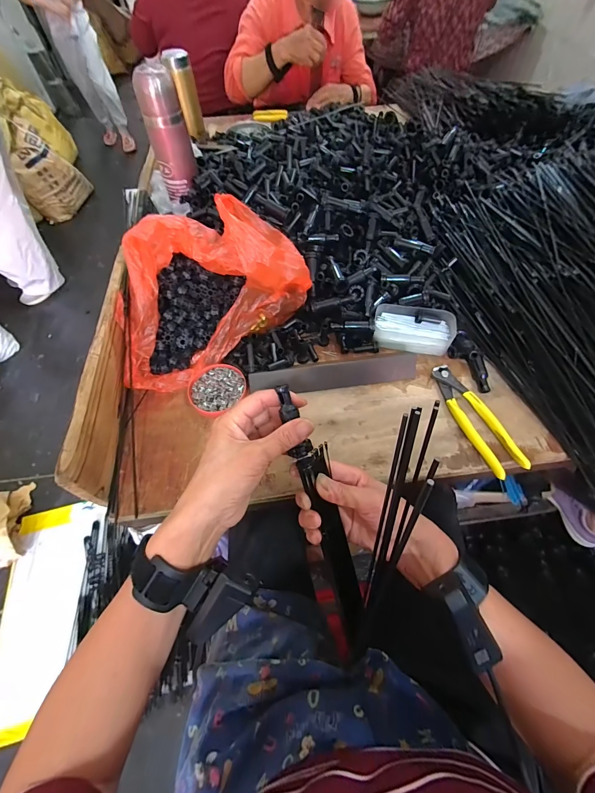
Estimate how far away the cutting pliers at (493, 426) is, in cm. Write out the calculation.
Edge pixels: (443, 365), (522, 468)
Real size parallel to the image plane ≈ 17.6 cm
Apparent size = sqrt((522 - 443)^2 + (468 - 365)^2) = 130 px
Focal length ≈ 320 px
Depth = focal length * real size / apparent size = 320 * 17.6 / 130 = 43.3 cm
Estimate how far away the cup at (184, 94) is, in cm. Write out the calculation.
Edge pixels: (171, 48), (205, 139)
Real size parallel to the image plane ≈ 24.2 cm
Apparent size = sqrt((205 - 171)^2 + (139 - 48)^2) = 97 px
Depth = focal length * real size / apparent size = 320 * 24.2 / 97 = 79.8 cm
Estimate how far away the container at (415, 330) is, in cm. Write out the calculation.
Edge pixels: (373, 326), (456, 334)
Real size parallel to the image plane ≈ 13.1 cm
Apparent size = sqrt((456 - 373)^2 + (334 - 326)^2) = 83 px
Depth = focal length * real size / apparent size = 320 * 13.1 / 83 = 50.5 cm
